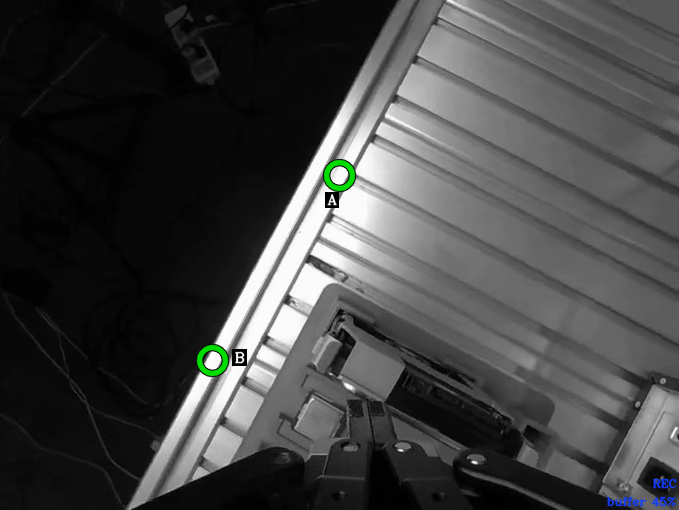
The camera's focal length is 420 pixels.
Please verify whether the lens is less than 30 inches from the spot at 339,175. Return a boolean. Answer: True
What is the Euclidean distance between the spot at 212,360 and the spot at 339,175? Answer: Around 7.7 inches.
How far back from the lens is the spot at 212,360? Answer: Approximately 14.3 inches.
